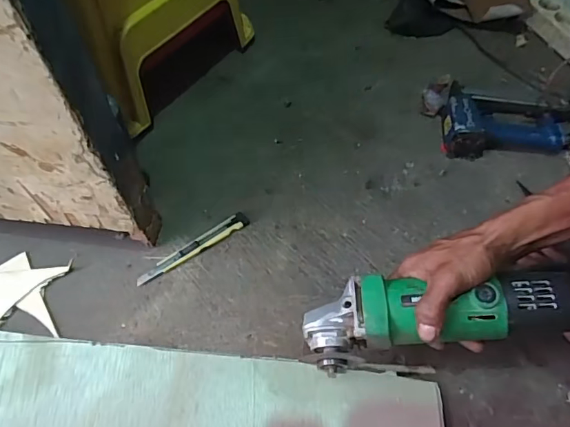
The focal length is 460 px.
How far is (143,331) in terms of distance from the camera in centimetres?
55.3

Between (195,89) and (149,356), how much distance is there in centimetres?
48.8

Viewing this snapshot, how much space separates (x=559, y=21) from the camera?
2.753 feet

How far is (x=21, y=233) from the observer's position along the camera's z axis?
0.61 meters

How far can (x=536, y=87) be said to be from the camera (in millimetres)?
794

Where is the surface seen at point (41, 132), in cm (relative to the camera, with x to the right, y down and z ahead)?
(-22.1, -7.4, 40.8)

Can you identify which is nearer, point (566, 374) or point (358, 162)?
point (566, 374)

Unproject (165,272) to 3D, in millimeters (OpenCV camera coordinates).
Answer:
(-153, 75, 593)

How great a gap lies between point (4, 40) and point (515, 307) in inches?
18.51

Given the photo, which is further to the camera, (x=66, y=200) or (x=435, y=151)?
(x=435, y=151)

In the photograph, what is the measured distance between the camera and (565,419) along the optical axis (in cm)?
52.0

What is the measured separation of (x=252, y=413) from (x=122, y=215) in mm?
258

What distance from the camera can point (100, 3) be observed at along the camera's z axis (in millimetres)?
552

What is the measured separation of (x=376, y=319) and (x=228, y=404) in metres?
0.15

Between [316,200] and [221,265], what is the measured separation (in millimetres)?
164

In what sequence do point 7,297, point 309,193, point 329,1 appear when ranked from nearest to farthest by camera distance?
point 7,297
point 309,193
point 329,1

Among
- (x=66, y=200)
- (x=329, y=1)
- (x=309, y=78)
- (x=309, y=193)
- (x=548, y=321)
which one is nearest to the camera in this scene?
(x=548, y=321)

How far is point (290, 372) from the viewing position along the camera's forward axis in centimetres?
45.3

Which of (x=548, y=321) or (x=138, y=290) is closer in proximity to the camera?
(x=548, y=321)

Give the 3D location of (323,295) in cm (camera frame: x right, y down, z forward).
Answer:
(4.7, 10.1, 58.3)

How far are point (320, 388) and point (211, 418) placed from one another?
4.43 inches

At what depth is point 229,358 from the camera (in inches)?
16.90

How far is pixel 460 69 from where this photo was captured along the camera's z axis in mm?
812
